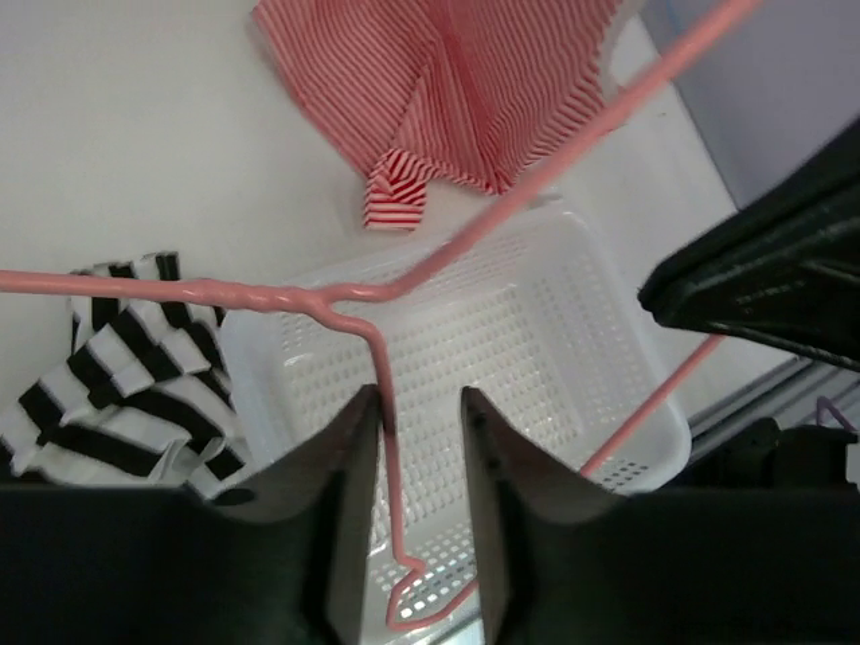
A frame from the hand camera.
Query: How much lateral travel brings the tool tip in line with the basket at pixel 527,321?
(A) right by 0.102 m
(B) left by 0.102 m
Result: A
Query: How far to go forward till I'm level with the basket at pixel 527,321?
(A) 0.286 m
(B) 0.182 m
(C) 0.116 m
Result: A
